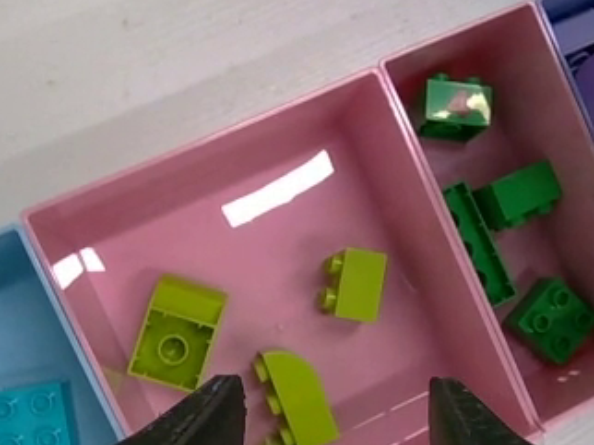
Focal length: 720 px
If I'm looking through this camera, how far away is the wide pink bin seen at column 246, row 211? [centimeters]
About 34.6 centimetres from the camera.
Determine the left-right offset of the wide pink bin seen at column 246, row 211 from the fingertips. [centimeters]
Best guess: 4.8 centimetres to the left.
